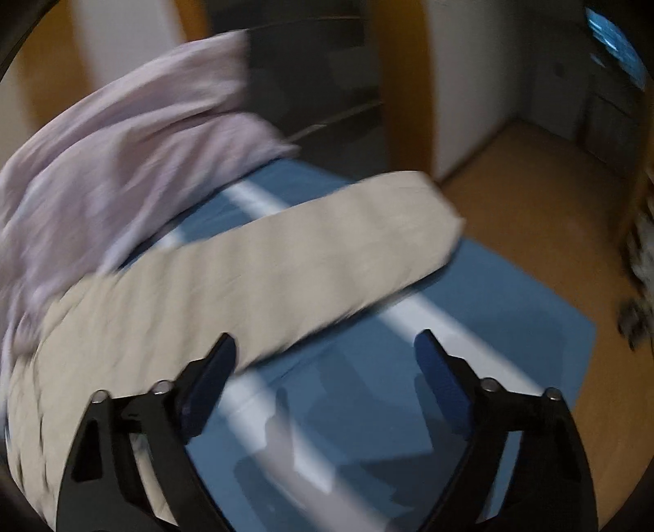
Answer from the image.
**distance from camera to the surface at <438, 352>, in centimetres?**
approx. 9 centimetres

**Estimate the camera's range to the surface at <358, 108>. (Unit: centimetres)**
approx. 119 centimetres

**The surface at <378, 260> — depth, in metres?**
approx. 0.22 metres

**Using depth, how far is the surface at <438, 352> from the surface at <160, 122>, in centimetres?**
approx. 45 centimetres

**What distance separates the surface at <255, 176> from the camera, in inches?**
approx. 17 inches

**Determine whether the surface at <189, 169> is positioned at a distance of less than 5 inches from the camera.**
no

